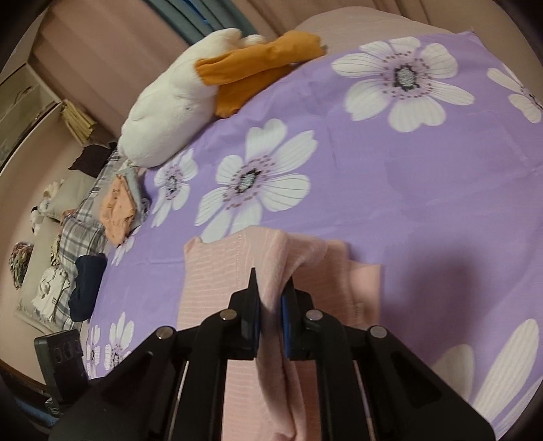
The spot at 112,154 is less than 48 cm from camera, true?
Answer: no
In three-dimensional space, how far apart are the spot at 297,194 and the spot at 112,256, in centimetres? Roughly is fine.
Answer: about 82 cm
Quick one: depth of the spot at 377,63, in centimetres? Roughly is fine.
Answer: about 23 cm
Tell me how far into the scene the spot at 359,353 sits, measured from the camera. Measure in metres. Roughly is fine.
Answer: about 0.07 m
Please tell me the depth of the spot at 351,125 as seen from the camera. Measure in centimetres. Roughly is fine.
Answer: about 27 cm
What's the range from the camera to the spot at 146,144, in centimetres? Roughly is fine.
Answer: about 45 cm
